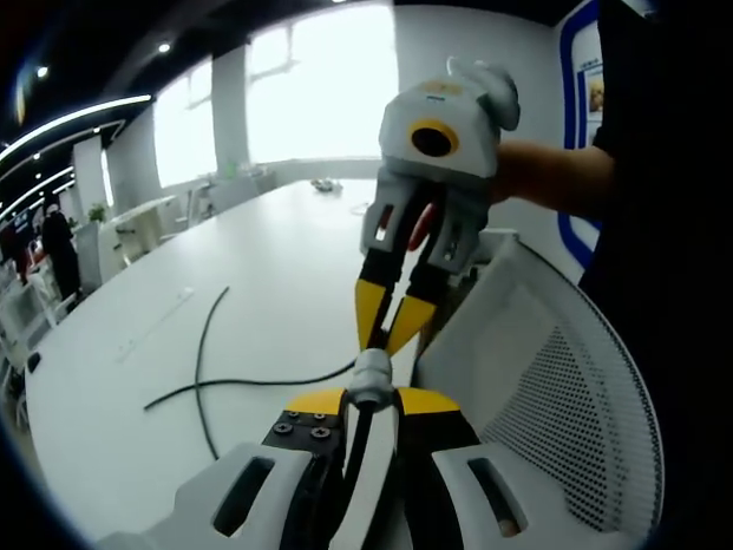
Looking at this photo, what's the depth of the spot at [246, 189]?
Options: 1.55 m | 1.07 m
1.55 m
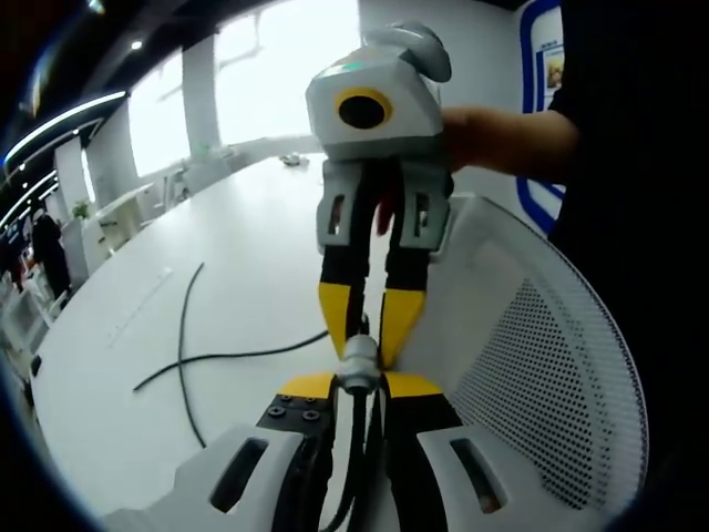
Looking at this photo, what's the depth of the spot at [183, 149]?
Options: 4.05 m | 7.19 m | 1.29 m | 2.29 m
2.29 m
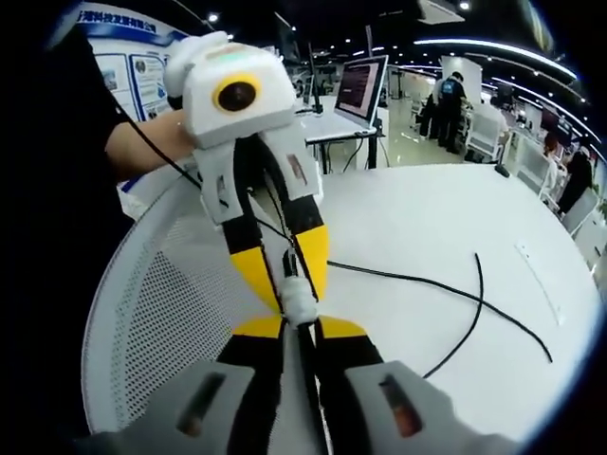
Looking at this photo, what's the depth of the spot at [371, 175]?
Options: 0.34 m | 1.93 m | 0.61 m | 1.08 m
0.61 m
